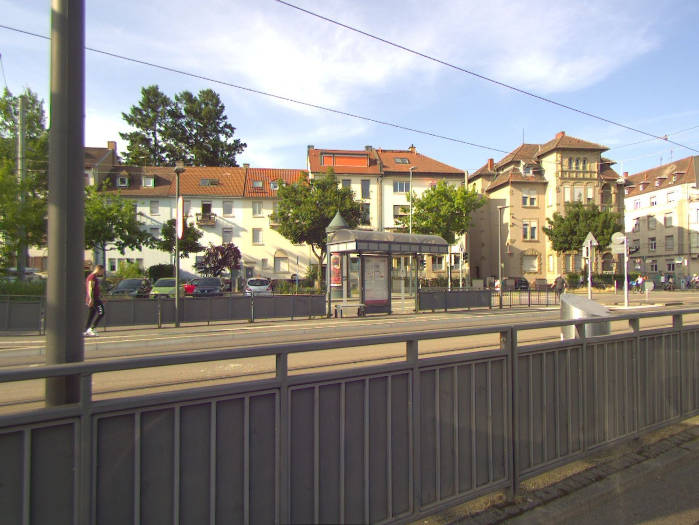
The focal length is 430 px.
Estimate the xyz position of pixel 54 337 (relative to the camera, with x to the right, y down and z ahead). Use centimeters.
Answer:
(-649, 160, 914)

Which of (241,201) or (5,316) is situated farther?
(241,201)

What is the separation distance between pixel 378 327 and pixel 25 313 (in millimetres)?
9342

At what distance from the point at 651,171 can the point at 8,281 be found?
86.8m

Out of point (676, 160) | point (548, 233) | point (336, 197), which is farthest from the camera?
point (676, 160)

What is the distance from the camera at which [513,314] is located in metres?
16.4

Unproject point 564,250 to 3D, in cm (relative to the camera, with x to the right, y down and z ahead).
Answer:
(2500, -131, 5158)

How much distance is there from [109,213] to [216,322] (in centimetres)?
1511

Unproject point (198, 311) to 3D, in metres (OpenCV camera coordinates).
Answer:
(-4.63, 1.45, 12.98)

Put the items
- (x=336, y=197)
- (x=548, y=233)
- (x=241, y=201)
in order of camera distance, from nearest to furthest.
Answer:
1. (x=336, y=197)
2. (x=548, y=233)
3. (x=241, y=201)

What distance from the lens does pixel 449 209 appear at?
39.9 metres

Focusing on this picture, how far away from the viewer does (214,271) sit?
4141cm

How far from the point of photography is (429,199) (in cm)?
3938

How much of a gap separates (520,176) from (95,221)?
45.9 meters

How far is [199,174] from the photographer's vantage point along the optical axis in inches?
1938

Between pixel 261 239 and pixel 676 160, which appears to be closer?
pixel 261 239

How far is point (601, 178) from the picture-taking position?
172 feet

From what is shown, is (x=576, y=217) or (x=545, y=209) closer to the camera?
(x=576, y=217)

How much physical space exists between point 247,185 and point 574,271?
37.2 meters

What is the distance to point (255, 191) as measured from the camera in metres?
47.5

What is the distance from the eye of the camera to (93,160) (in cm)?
4535

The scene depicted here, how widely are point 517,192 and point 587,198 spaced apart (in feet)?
33.9

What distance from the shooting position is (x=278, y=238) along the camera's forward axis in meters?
48.1
